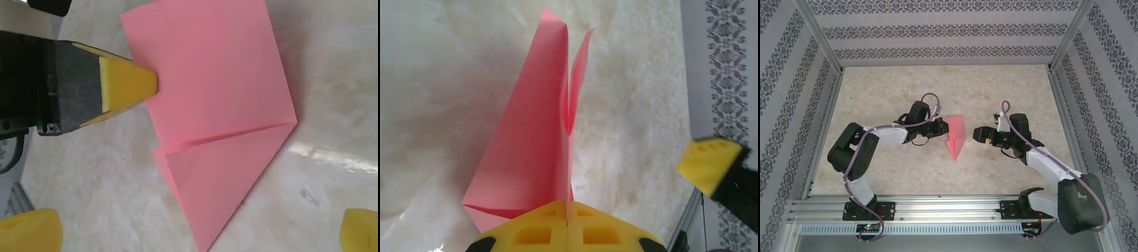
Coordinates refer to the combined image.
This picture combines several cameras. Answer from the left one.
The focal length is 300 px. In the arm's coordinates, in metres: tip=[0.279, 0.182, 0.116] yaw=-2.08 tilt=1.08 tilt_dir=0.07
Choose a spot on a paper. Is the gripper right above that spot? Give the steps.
Paper: pixel (215, 89)
Where the gripper would land: (337, 223)
Offset right in the image ≈ -0.044 m
Offset up in the image ≈ 0.081 m
Image right, in the arm's axes = (cos(yaw), sin(yaw)) = (cos(-2.08), sin(-2.08)) = (-0.487, -0.873)
Image up, in the arm's axes = (-sin(yaw), cos(yaw)) = (0.873, -0.487)
Move = offset right × image right + offset up × image up = -0.044 × (-0.487, -0.873) + 0.081 × (0.873, -0.487) = (0.092, -0.001) m
Target = tip + move = (0.279, 0.182) + (0.092, -0.001) = (0.371, 0.181) m
Length of the move = √(0.092² + (-0.001)²) = 0.092 m
Lined up (within 0.02 m)? 0.092 ≥ 0.02, so no
